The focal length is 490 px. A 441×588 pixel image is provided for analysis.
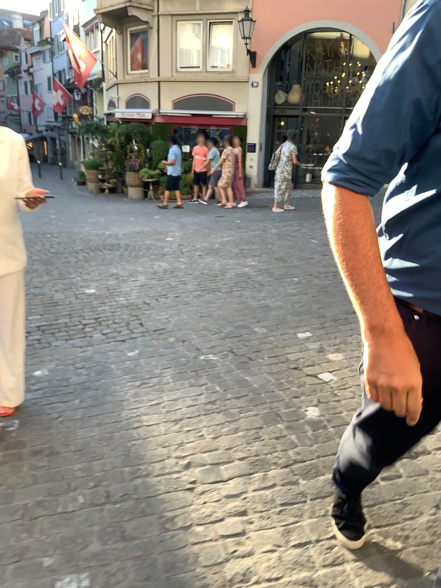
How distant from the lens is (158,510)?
1859mm

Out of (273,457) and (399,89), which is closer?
(399,89)

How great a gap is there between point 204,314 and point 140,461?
2026mm

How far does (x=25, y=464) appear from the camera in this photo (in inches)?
84.0

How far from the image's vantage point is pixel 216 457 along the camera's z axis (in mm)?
2176

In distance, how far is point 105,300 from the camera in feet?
15.0

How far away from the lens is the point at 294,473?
2062mm

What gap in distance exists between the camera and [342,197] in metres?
0.95

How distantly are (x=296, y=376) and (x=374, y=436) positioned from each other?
69.1 inches

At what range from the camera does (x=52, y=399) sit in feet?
8.93

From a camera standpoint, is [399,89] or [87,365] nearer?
[399,89]

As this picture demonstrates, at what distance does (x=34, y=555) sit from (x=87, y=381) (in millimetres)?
1343

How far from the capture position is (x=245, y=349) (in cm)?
338

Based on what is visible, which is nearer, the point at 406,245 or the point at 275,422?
the point at 406,245

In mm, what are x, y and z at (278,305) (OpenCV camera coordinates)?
(507, 156, 4289)

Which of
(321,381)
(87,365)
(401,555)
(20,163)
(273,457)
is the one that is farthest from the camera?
(87,365)

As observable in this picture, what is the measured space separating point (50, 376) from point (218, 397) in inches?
42.2

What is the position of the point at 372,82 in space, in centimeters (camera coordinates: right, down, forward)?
(27, -36, 87)

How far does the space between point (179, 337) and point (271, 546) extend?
206cm

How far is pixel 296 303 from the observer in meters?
4.34

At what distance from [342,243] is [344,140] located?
0.64 ft

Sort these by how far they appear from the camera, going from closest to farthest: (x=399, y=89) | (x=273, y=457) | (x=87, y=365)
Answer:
1. (x=399, y=89)
2. (x=273, y=457)
3. (x=87, y=365)

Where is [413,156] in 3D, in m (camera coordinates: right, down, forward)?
(0.36, -0.25, 0.92)
